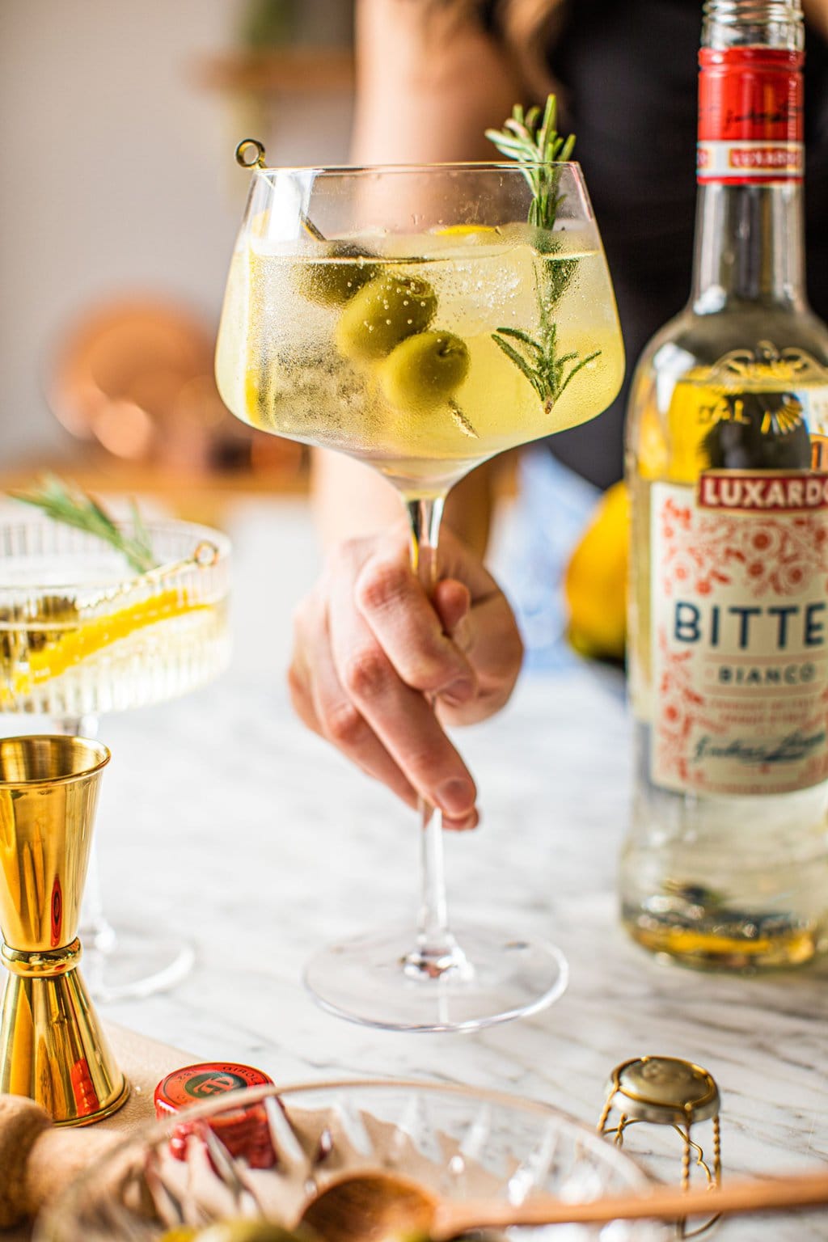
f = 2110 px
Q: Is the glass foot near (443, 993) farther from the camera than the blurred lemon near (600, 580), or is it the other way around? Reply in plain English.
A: The blurred lemon is the farther one.
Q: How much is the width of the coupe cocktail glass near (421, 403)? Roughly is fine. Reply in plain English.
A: 88 millimeters wide.
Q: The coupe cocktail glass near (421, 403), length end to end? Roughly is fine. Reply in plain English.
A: Around 206 millimeters long.
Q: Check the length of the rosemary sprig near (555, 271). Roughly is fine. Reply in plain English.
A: It's about 73 millimeters long.
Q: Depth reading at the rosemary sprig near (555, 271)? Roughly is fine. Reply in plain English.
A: 506 millimeters.
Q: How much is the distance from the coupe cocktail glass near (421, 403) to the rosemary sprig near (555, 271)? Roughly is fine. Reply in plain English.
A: That's roughly 46 millimeters.
